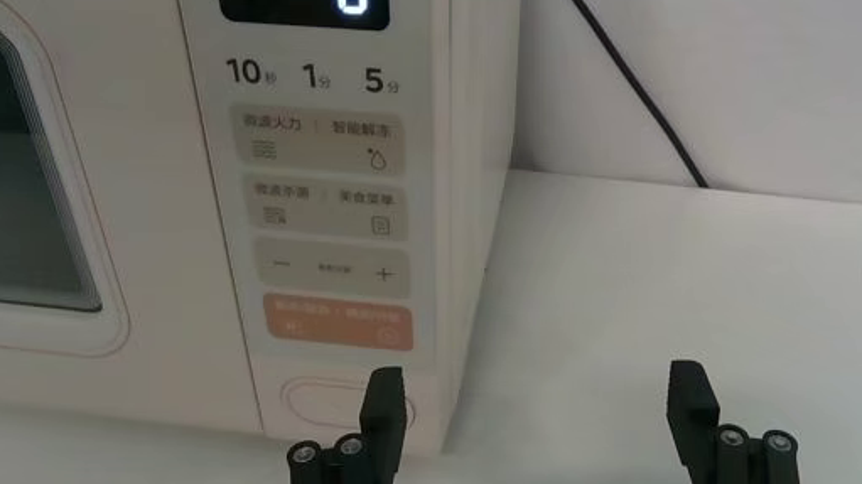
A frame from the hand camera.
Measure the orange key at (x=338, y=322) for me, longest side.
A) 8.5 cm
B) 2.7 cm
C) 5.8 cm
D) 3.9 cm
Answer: C
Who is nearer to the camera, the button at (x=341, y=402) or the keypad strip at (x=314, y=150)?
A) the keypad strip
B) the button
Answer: A
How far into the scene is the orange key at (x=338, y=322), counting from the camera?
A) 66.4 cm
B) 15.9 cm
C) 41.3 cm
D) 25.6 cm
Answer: D
